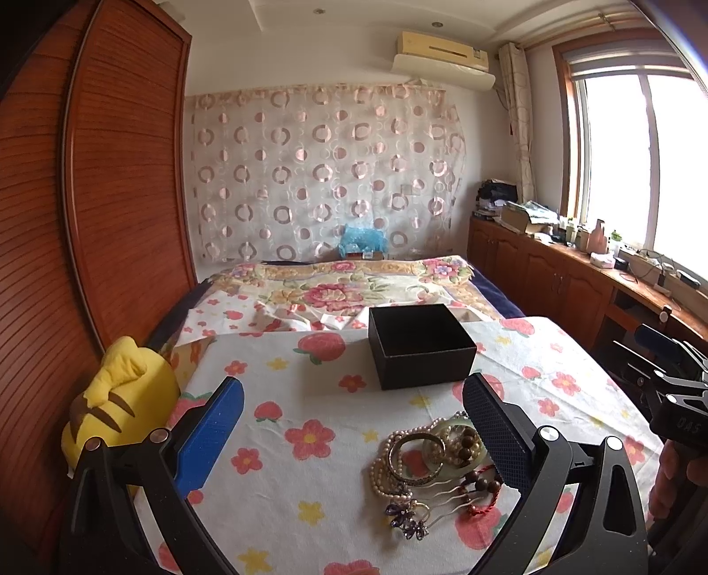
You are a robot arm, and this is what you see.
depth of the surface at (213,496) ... 19 centimeters
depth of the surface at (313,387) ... 35 centimeters
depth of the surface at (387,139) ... 189 centimeters
